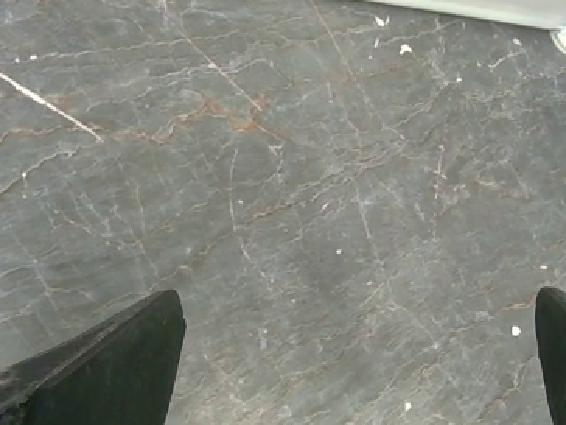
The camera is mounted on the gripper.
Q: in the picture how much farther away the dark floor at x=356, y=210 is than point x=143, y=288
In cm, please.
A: 5.7
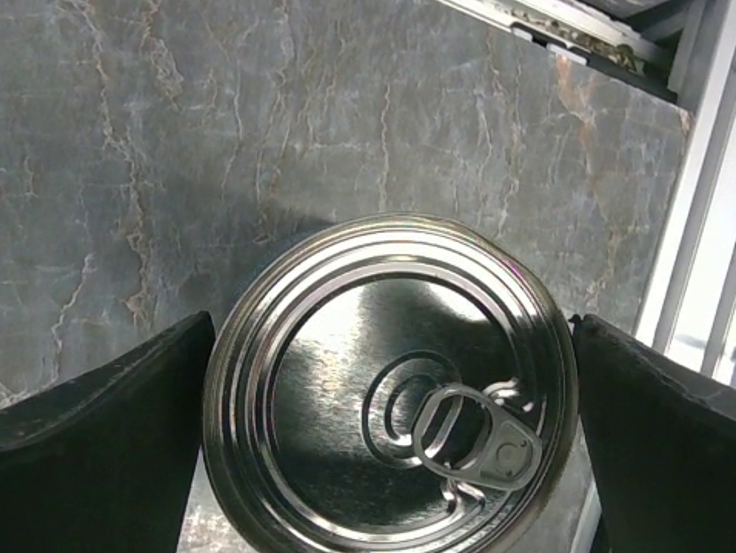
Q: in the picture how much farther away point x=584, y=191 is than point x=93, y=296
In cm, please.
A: 3.7
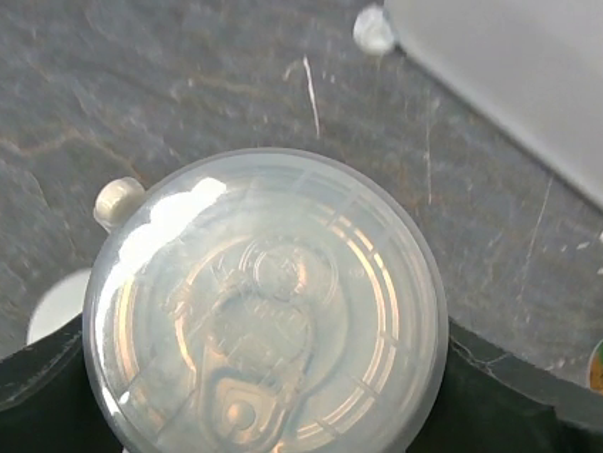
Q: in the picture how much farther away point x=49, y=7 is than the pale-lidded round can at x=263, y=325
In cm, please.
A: 32.4
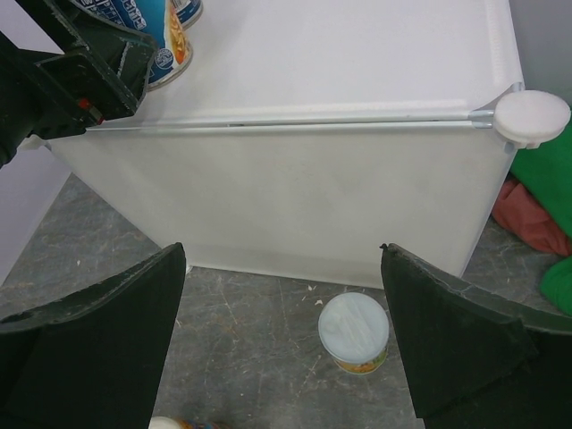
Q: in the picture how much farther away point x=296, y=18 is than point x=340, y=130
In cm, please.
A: 7.8
